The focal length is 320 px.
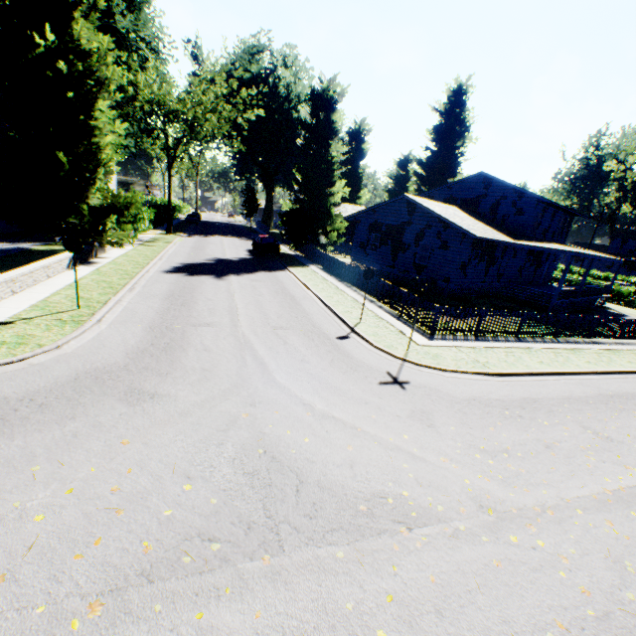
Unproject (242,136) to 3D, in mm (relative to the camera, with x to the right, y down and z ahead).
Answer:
(-12844, -31046, 54438)

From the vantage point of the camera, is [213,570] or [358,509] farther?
[358,509]

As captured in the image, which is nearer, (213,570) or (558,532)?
(213,570)

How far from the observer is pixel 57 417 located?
5695mm

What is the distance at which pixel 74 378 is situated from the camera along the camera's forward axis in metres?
6.91

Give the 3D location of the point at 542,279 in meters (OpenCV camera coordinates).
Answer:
(23.28, -3.97, 33.03)

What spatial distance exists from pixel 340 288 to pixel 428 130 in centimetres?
4110

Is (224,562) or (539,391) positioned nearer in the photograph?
(224,562)

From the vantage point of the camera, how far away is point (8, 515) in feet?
13.0

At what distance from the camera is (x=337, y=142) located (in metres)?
51.9

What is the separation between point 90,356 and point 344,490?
6.91 metres

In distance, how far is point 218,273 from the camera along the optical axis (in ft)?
63.1

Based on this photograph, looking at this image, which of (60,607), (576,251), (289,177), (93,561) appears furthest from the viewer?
(289,177)

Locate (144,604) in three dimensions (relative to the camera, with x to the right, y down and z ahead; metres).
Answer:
(-1.81, 2.99, 3.32)

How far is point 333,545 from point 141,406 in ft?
14.6

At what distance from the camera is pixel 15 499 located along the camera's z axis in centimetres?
417

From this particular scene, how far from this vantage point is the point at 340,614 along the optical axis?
11.5 ft

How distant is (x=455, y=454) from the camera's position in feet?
20.8

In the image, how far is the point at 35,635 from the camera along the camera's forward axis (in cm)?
298

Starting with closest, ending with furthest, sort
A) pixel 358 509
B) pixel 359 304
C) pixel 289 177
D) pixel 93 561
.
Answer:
1. pixel 93 561
2. pixel 358 509
3. pixel 359 304
4. pixel 289 177

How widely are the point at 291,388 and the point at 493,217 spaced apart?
29.0 m

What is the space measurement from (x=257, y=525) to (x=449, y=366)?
8062mm

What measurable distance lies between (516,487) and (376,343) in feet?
20.7
